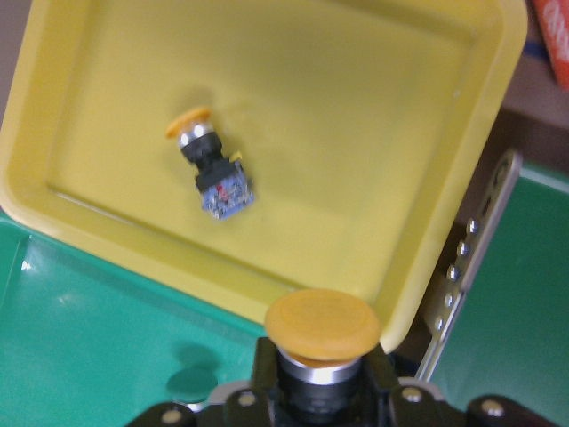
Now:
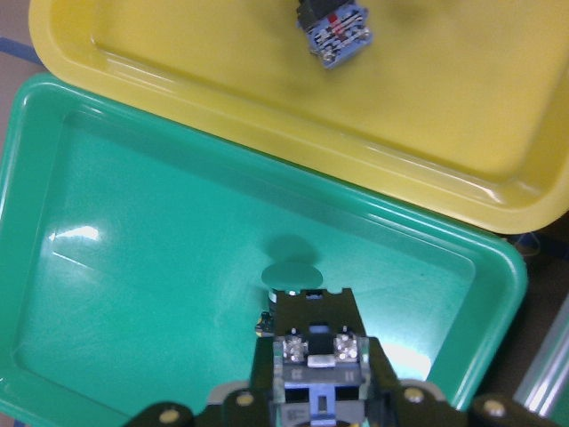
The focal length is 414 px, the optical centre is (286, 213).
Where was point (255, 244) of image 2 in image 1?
[169, 351]
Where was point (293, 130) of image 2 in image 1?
[193, 267]
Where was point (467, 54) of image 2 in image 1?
[333, 210]
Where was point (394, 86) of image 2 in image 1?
[277, 232]
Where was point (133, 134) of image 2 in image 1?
[74, 257]
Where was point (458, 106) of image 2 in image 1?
[327, 249]
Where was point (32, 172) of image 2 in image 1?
out of view
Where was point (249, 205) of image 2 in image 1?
[164, 318]
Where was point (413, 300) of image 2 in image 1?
hidden
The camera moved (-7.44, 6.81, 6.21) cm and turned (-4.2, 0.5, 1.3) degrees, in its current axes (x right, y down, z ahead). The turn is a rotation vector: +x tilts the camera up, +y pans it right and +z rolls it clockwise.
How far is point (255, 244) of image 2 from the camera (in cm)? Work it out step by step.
Match in image 1: (169, 351)
Lens distortion: small
With the camera's turn undone = (169, 351) rotated by (4.2, -0.5, -1.3) degrees = (170, 321)
Disparity in x = 170 - 255 = -85 px
Pixels from centre = 170 - 286 = -116 px
Depth = (focal length × move right - pixels from centre × move ahead) / disparity = (414 × (-7.44) - (-116) × 6.21) / (-85) = (-3080.16 - (-720.36)) / (-85) = -2359.8 / (-85) = 27.8 cm
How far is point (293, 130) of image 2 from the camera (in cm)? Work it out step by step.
Match in image 1: (193, 267)
Lens distortion: small
With the camera's turn undone = (193, 267) rotated by (4.2, -0.5, -1.3) degrees = (191, 239)
Disparity in y = 239 - 130 = 109 px
Pixels from centre = 239 - 213 = 26 px
Depth = (focal length × move down - pixels from centre × move ahead) / disparity = (414 × 6.81 - 26 × 6.21) / 109 = (2819.34 - 161.46) / 109 = 2657.88 / 109 = 24.4 cm
